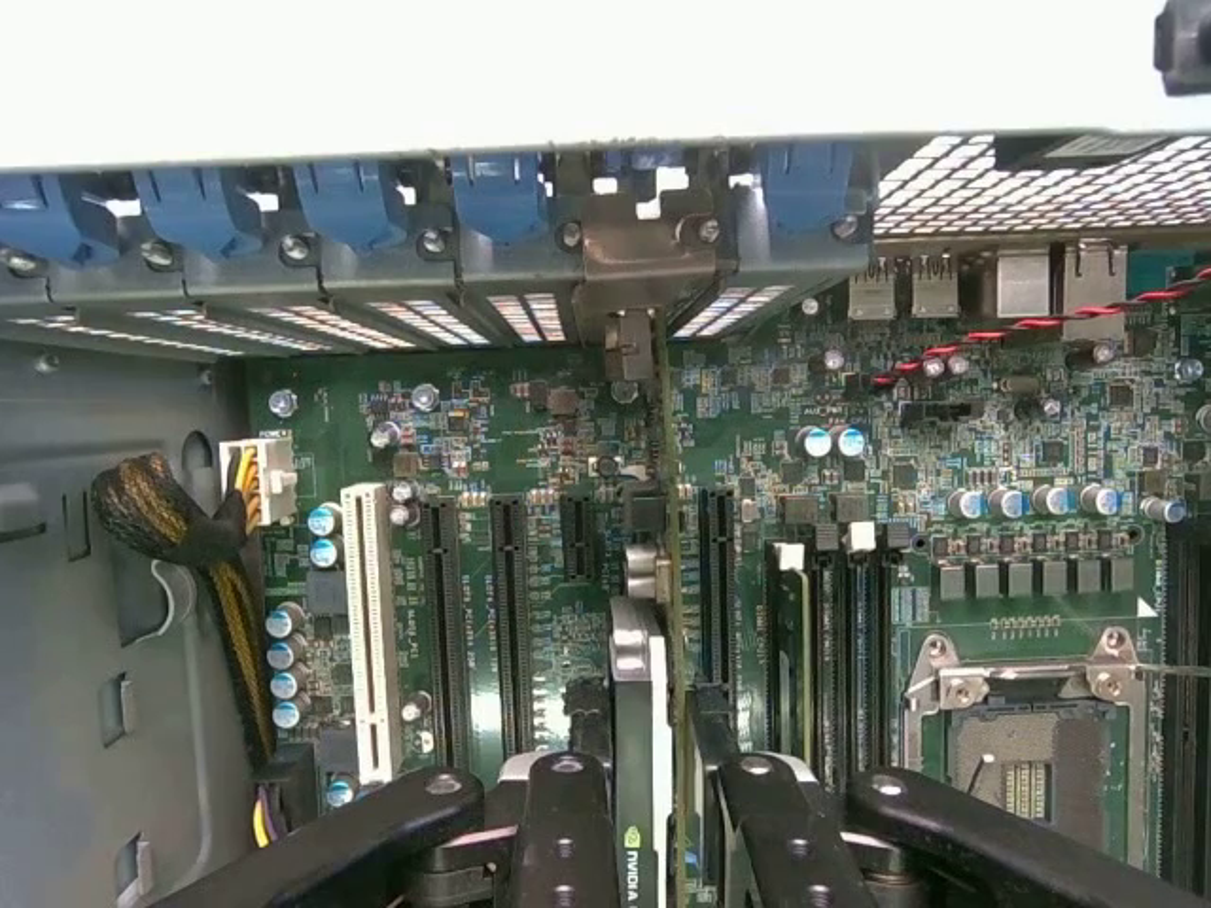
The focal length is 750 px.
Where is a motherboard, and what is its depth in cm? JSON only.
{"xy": [914, 521], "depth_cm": 22.5}
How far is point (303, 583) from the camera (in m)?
0.22
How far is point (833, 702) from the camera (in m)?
0.23
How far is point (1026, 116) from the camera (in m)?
0.07
